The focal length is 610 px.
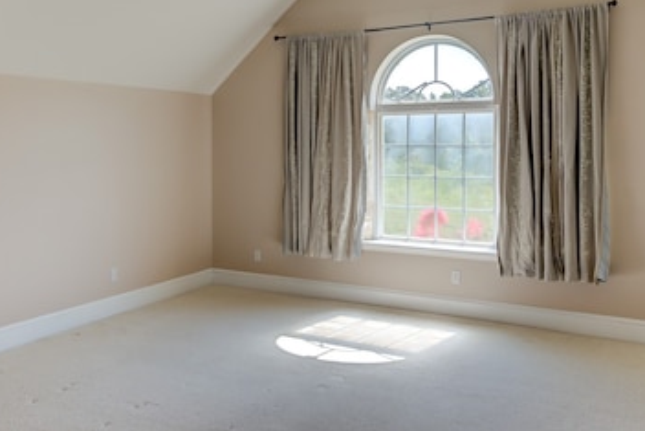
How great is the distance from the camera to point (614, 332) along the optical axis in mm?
4732

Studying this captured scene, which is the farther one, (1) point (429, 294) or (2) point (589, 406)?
(1) point (429, 294)

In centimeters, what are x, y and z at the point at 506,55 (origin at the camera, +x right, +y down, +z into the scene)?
(146, -127, 476)

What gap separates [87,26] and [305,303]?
3040 millimetres

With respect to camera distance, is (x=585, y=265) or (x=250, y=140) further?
(x=250, y=140)

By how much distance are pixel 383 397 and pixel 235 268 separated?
9.83ft

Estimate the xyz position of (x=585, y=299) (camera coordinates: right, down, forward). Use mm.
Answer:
(2003, 624, 4810)

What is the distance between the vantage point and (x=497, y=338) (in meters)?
4.74

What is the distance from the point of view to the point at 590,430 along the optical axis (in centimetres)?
331

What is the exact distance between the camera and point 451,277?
5.31 m

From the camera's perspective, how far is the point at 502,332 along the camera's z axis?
4865 millimetres

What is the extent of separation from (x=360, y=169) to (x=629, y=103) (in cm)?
221

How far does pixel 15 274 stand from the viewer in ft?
14.8

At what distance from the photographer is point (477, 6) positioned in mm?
4923

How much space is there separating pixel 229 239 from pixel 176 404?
9.60 feet

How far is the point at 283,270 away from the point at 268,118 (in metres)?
1.52

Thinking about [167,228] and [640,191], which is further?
[167,228]

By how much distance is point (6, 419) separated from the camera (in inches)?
131

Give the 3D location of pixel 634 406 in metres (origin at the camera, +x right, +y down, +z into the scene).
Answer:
(1.74, 1.05, 3.59)

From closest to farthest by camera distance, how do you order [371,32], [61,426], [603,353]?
1. [61,426]
2. [603,353]
3. [371,32]

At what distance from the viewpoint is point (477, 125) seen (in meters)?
5.22

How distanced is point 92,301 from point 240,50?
107 inches

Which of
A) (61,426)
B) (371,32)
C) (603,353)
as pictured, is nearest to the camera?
(61,426)
